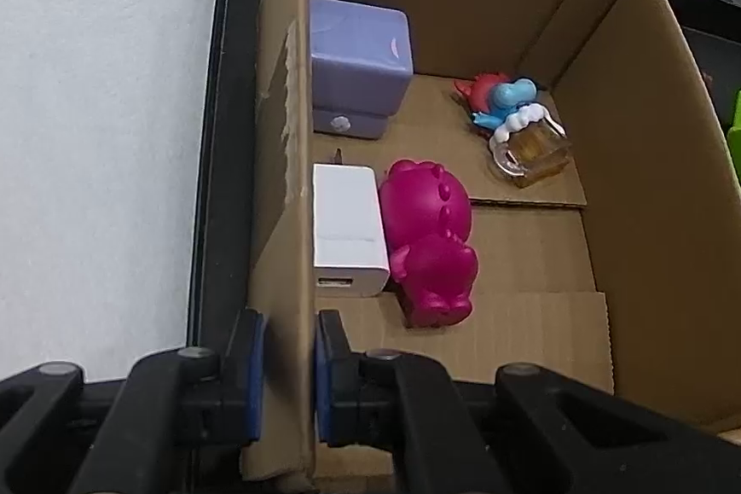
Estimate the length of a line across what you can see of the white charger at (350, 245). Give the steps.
Physical size ≈ 4.9 cm
Endpoints: (350, 165), (351, 293)
Size in pixels = √((351 − 350)² + (293 − 165)²) = 128 px
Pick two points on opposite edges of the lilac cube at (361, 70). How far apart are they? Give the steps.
Physical size ≈ 5.6 cm
Endpoints: (361, 4), (361, 138)
Size in pixels = 138 − 4 = 134 px
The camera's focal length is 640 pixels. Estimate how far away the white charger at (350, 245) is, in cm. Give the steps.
Depth = focal length × physical size / size in pixels = 640 × 4.9 / 128 = 24.5 cm
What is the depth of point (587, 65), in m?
0.274
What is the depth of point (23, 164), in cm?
24.9
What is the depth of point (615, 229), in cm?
25.0
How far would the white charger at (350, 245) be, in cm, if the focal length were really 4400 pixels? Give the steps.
Depth = focal length × physical size / size in pixels = 4400 × 4.9 / 128 = 168.4 cm
